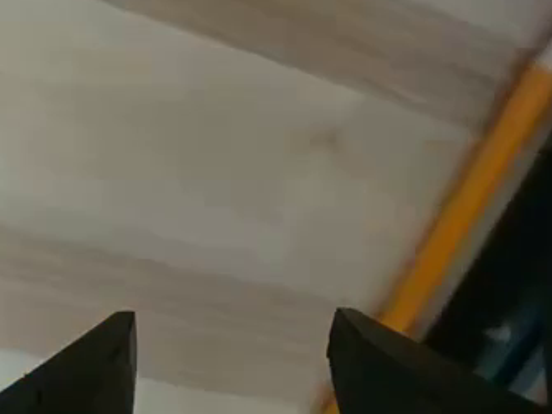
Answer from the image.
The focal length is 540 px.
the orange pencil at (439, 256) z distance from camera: 149mm
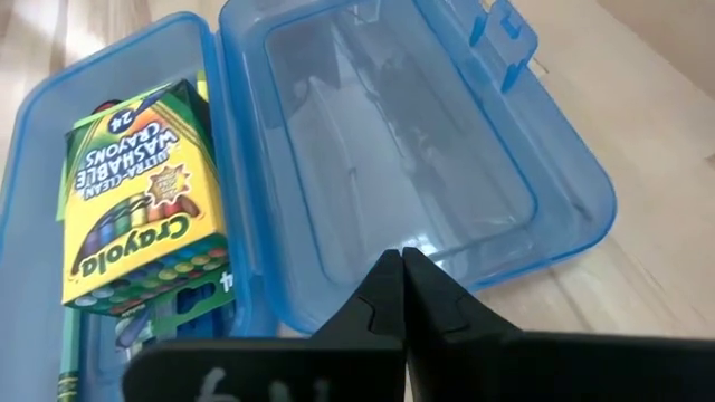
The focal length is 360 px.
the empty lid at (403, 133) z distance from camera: 196mm
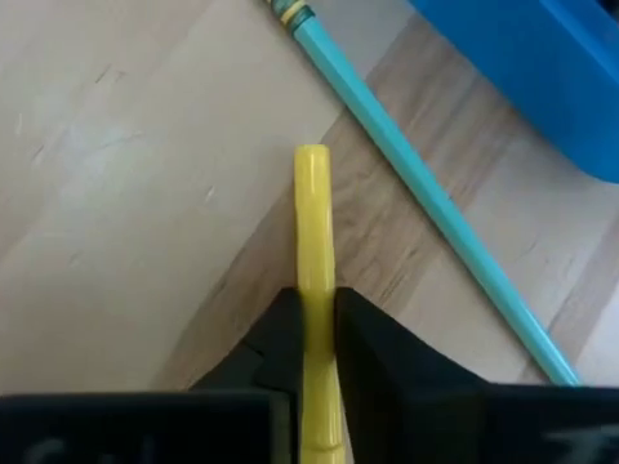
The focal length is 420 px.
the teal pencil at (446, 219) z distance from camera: 117mm
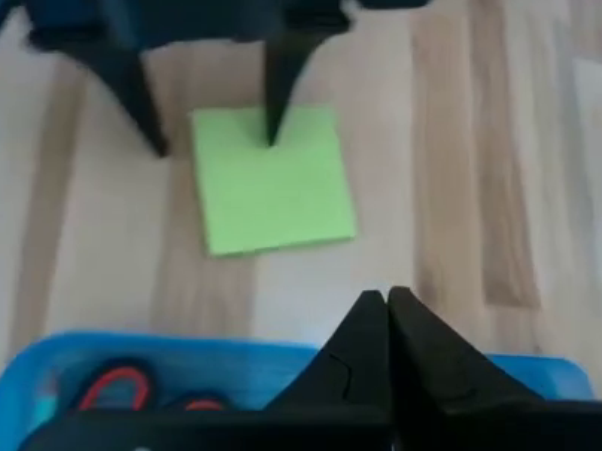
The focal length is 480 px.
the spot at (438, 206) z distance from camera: 280mm
